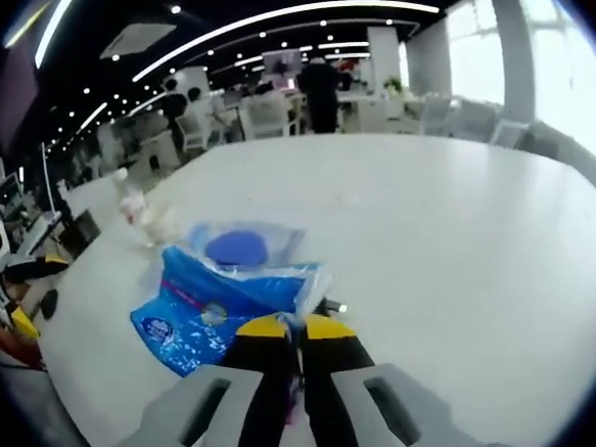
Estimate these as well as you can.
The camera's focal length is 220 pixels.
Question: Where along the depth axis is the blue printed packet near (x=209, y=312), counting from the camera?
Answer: 12.1 cm

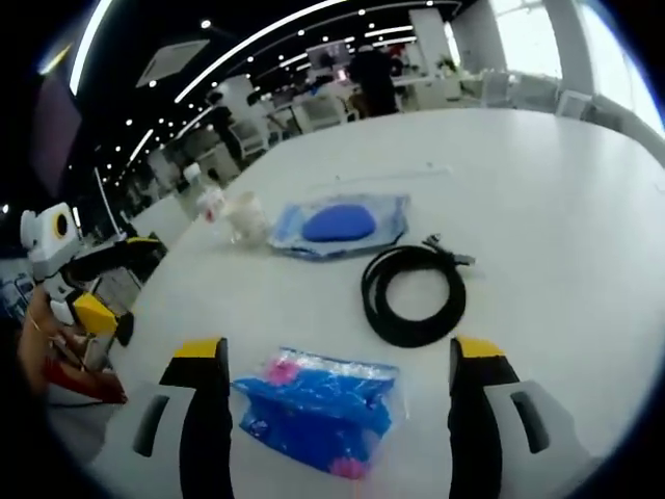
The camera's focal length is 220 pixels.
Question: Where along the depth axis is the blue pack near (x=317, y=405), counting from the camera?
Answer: 12.7 cm

